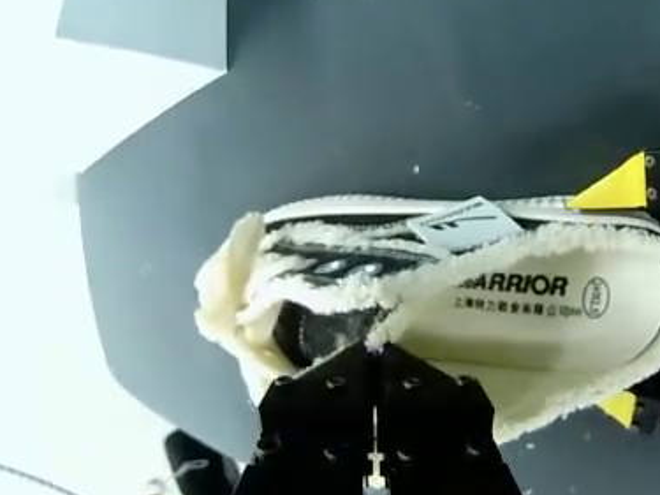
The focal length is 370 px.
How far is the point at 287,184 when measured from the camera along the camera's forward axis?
0.768 ft

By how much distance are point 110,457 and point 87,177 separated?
115.8 cm

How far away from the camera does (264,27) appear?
22.7cm

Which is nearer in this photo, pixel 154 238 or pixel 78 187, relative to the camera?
pixel 154 238

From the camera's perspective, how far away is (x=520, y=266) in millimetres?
134

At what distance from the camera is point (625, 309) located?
4.33 inches

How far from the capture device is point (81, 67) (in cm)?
17.7

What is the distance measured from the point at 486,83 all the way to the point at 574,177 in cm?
6.2

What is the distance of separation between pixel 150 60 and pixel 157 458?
1.532m

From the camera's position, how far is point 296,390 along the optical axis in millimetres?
88

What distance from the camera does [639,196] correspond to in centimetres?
9.3

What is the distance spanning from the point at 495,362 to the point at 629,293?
0.210 feet

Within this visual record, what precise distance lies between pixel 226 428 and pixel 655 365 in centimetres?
35.7

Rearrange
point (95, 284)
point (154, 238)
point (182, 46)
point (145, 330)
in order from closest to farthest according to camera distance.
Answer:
point (182, 46) < point (154, 238) < point (145, 330) < point (95, 284)

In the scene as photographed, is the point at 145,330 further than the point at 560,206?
Yes

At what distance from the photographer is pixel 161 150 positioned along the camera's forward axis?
0.319m

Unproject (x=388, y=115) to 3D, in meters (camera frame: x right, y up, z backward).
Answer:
(0.030, 0.070, -0.188)

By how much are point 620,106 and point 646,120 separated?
0.015 m

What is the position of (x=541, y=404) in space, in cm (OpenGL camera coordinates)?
(7.7, -6.2, -11.5)

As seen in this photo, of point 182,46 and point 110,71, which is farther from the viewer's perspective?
point 182,46

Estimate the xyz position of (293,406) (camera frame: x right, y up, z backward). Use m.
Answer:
(-0.009, -0.037, -0.081)

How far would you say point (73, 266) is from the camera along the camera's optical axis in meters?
0.997

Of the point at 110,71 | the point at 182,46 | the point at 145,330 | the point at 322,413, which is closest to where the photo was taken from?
the point at 322,413
